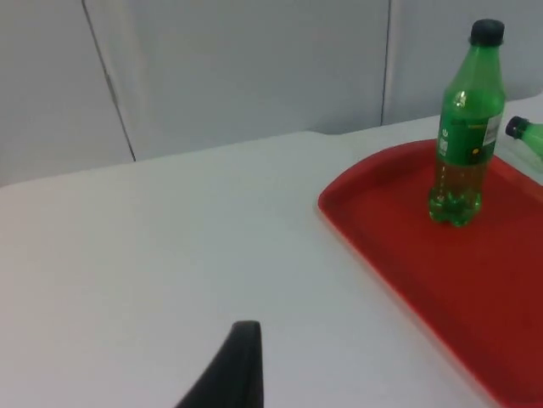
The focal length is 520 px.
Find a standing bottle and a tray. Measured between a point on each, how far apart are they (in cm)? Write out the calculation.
Standing bottle: at (462, 144), depth ≈ 55.0 cm
Tray: at (475, 281), depth ≈ 56.6 cm
Gap in the image plane ≈ 14.7 cm
Depth gap = 56.6 - 55.0 = 1.6 cm
Total distance = √(gap in the image plane² + depth gap²) = √(14.7² + 1.6²) = 14.8 cm
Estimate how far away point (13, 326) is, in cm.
56.7
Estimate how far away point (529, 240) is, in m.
0.605
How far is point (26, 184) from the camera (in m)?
0.769
